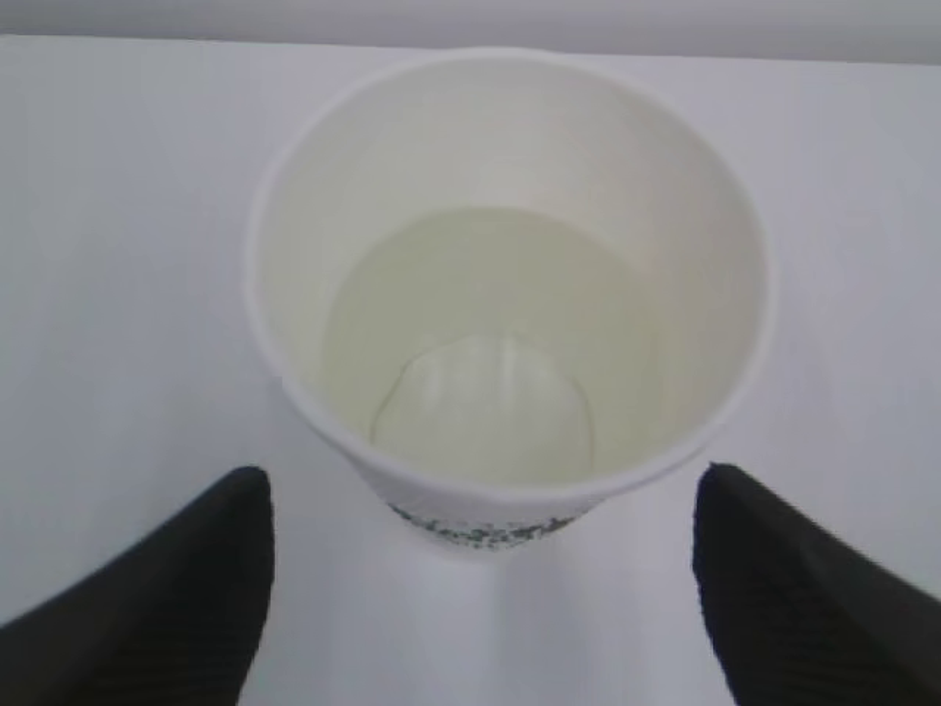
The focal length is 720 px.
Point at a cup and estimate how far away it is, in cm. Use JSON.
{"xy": [478, 381], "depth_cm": 22.9}
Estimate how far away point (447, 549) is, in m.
0.202
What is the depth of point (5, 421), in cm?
21.4
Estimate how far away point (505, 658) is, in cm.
18.8
